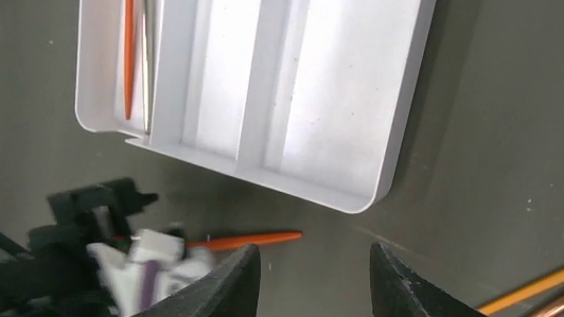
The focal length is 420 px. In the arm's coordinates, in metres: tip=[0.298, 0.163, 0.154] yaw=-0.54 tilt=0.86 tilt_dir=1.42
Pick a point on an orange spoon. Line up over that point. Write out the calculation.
Orange spoon: at (131, 23)
Where the gripper would land: (401, 207)
Gap right in the image ≈ -0.224 m
Gap up in the image ≈ 0.141 m
Image right, in the arm's axes = (cos(yaw), sin(yaw)) = (cos(-0.54), sin(-0.54)) = (0.858, -0.514)
Image up, in the arm's axes = (-sin(yaw), cos(yaw)) = (0.514, 0.858)
Move = gap right × image right + gap up × image up = -0.224 × (0.858, -0.514) + 0.141 × (0.514, 0.858) = (-0.120, 0.236) m
New position = tip + move = (0.298, 0.163) + (-0.120, 0.236) = (0.178, 0.399) m
Length of the move = √((-0.120)² + 0.236²) = 0.265 m
Lined up to begin with (within 0.02 m)? 0.265 ≥ 0.02, so no
